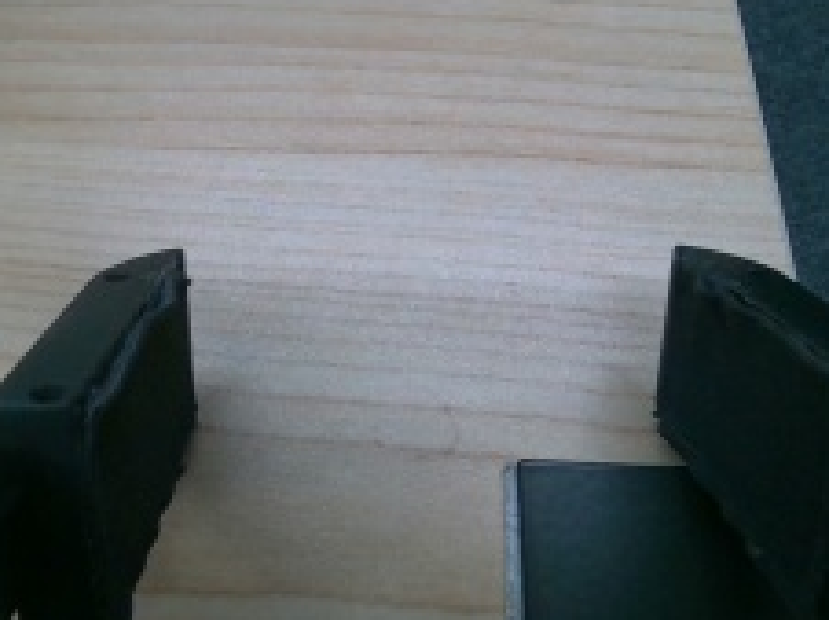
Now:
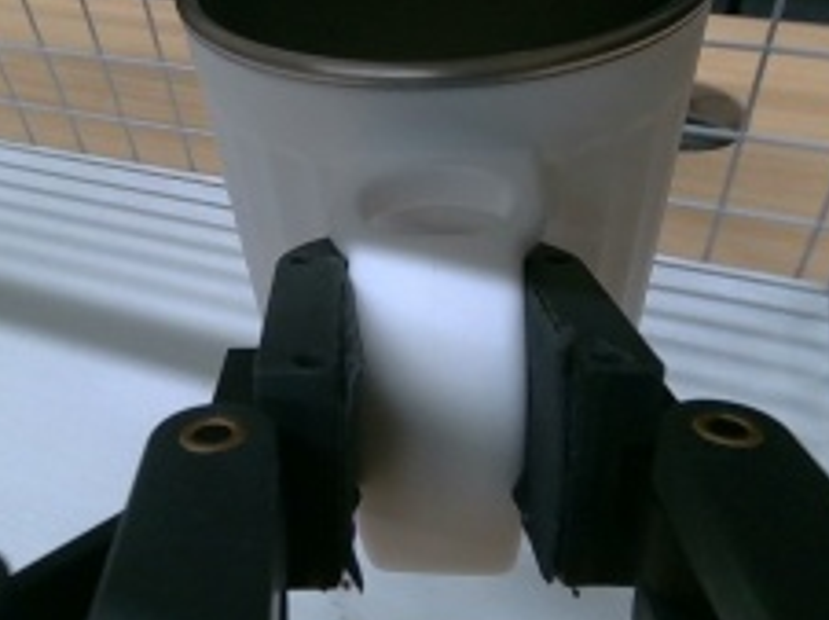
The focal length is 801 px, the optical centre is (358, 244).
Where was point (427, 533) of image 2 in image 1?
moved
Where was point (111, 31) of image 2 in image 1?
out of view
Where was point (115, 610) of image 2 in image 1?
on the gripper
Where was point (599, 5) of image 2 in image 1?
out of view
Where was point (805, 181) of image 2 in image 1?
out of view
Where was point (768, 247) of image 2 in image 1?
out of view
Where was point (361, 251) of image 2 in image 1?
moved
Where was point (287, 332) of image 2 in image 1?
on the gripper
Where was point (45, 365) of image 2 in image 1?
out of view
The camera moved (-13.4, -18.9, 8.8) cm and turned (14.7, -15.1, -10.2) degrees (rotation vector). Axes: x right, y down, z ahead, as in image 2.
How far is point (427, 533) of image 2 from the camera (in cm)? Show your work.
In image 1: it moved, so can't triangulate
Estimated depth ≈ 8.8 cm
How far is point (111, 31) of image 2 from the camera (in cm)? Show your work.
In image 1: out of view, so can't triangulate
Estimated depth ≈ 41.0 cm
